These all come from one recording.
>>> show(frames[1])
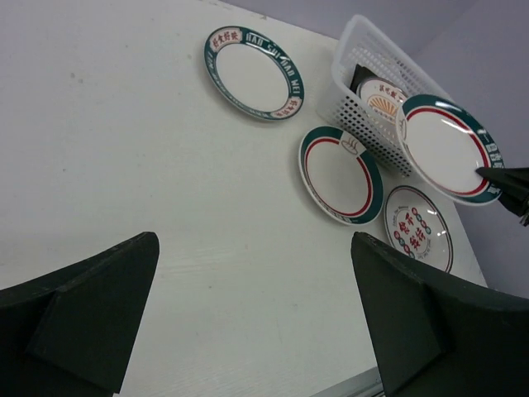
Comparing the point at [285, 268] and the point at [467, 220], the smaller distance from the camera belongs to the point at [285, 268].
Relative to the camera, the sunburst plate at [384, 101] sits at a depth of 69.8 centimeters.
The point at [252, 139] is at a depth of 52.3 centimeters.
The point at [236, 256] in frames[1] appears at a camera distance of 43.6 centimeters.
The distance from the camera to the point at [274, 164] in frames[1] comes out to 52.8 centimeters.
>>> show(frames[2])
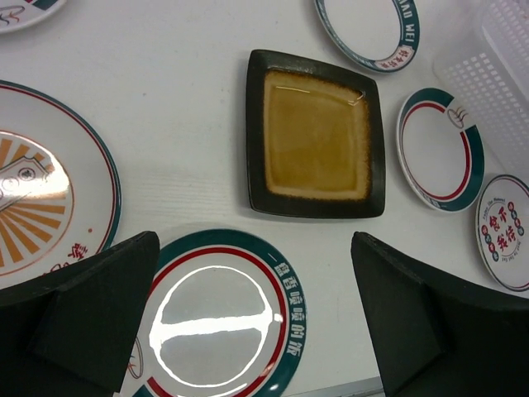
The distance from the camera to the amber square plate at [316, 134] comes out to 40.8 centimeters.
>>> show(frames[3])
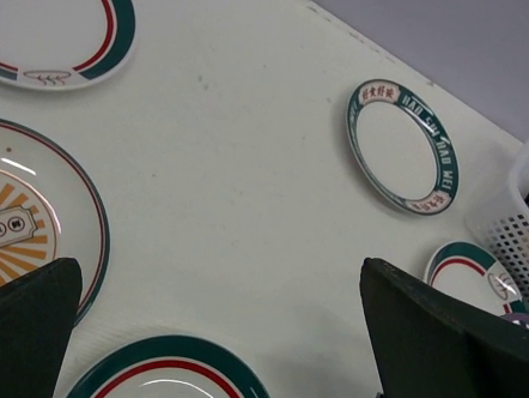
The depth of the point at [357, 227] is 55.0 centimeters.
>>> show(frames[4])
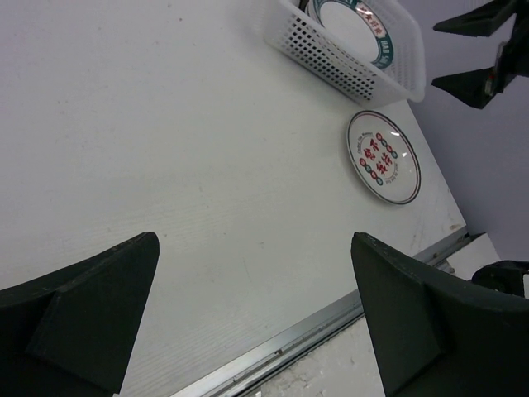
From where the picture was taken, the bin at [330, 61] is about 56.7 centimeters away.
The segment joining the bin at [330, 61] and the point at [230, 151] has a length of 26.5 centimeters.
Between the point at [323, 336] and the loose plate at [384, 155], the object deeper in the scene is the loose plate at [384, 155].
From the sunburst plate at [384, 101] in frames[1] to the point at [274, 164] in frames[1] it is 33.5 centimeters.
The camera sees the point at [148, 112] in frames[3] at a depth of 46.1 centimeters.
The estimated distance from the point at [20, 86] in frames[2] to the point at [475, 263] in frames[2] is 63.0 centimeters.
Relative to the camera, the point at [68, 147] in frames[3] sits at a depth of 40.4 centimeters.
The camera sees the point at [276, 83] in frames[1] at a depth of 59.6 centimeters.
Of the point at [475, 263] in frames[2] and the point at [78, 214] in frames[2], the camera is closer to the point at [78, 214] in frames[2].
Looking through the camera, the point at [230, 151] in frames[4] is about 45.9 centimeters away.
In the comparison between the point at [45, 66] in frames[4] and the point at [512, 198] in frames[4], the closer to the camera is the point at [45, 66] in frames[4].
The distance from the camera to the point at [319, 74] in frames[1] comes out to 68.0 centimeters.
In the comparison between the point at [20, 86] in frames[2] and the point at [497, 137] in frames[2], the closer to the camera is the point at [20, 86] in frames[2].
